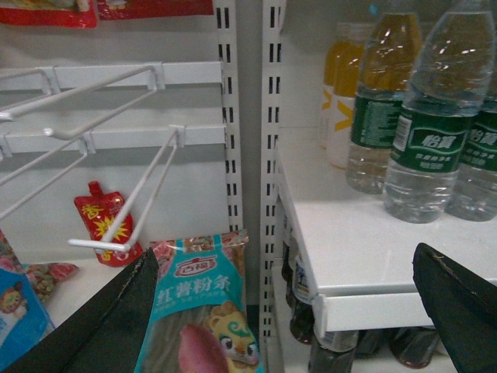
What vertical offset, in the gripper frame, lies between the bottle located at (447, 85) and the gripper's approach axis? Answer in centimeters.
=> Up by 1.7 centimetres.
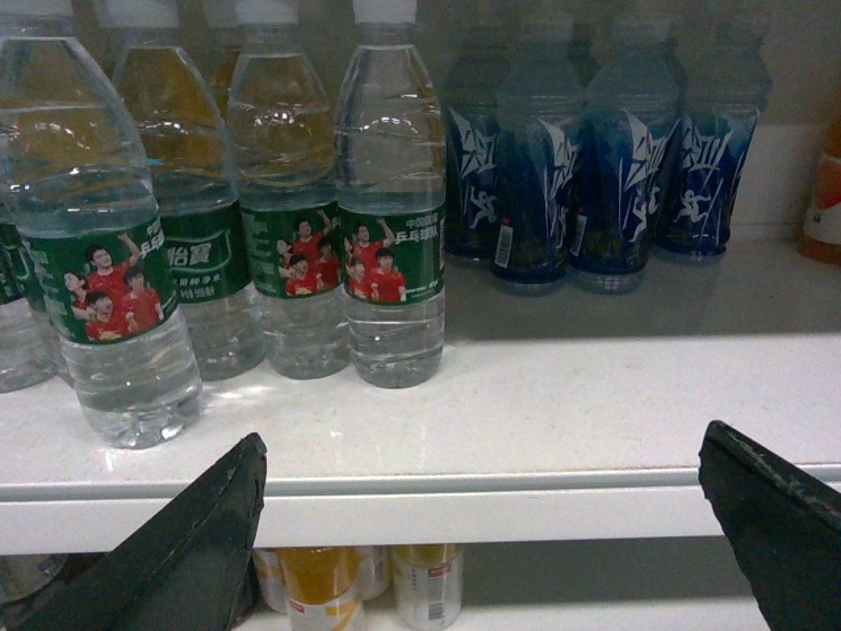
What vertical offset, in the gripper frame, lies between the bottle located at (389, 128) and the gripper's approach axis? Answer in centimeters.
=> Up by 2.4 centimetres.
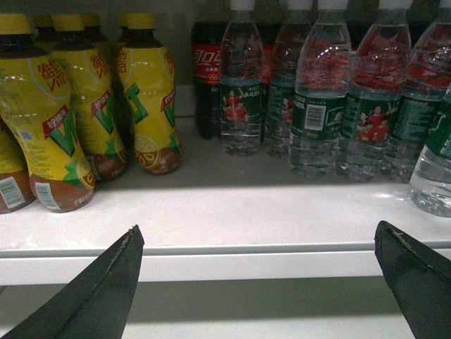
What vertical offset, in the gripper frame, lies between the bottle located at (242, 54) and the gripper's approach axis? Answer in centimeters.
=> Up by 2.0 centimetres.
